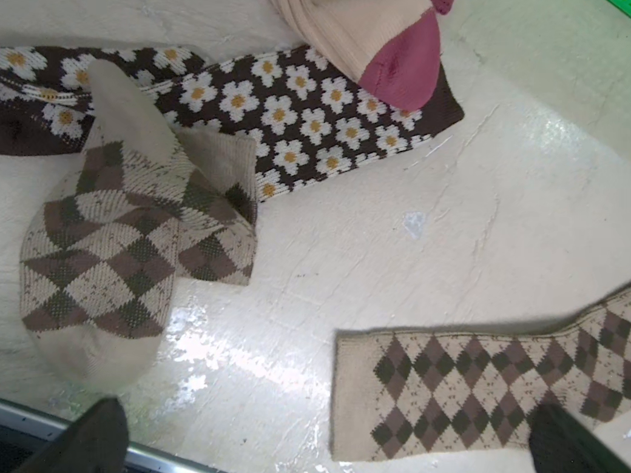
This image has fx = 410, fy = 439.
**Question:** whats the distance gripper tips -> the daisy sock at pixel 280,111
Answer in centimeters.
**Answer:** 16.5

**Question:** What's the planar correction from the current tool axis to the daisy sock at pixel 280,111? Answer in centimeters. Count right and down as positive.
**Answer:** -3.3, -2.3

